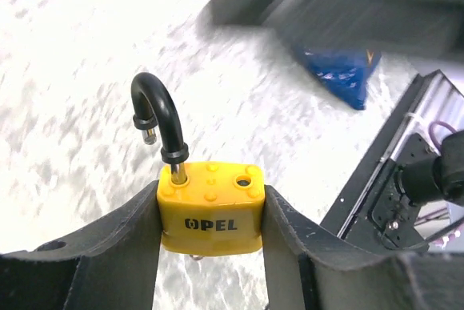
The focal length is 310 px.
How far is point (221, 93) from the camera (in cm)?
41.3
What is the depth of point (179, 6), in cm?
42.9
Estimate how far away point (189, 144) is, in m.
0.37
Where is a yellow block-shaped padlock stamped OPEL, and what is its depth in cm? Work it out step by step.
Position in the image: (211, 213)
Endpoints: (159, 209), (262, 209)
Size in the image = 262 - 159 = 103 px
Real size: about 4.1 cm
Depth = focal length * real size / size in the image = 310 * 4.1 / 103 = 12.3 cm
